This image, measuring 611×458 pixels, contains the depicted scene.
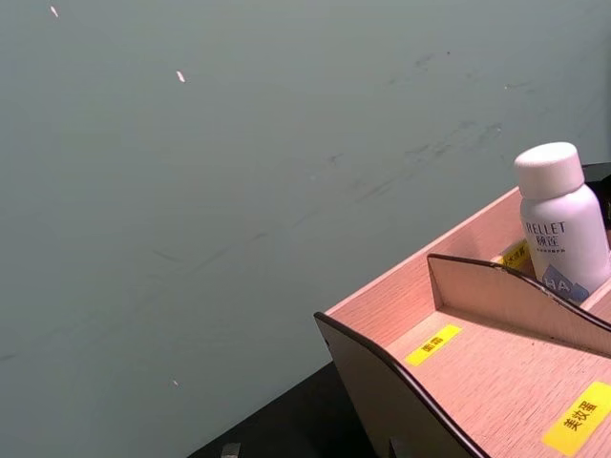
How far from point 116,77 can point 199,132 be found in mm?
83

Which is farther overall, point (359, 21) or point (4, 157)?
point (359, 21)

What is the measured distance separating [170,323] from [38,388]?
13.3 cm

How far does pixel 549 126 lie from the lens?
20.50 inches

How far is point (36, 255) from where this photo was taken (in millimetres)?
338

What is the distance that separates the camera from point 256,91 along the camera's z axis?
376 millimetres

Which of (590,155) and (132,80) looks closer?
(132,80)

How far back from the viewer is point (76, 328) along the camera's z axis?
361 millimetres

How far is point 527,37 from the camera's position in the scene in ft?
1.571

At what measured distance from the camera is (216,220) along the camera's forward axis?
387mm

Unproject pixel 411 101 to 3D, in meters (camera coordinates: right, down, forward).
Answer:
(0.122, -0.142, 0.438)

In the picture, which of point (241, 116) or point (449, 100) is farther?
point (449, 100)

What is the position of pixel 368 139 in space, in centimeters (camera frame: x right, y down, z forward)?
(7.0, -9.5, 42.9)

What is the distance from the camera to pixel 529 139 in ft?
1.680

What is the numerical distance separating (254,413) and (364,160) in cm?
31.0

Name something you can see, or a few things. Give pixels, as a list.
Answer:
- facial cleanser [558,224]

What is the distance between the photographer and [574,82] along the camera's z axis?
521mm

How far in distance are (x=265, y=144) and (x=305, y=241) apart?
116mm
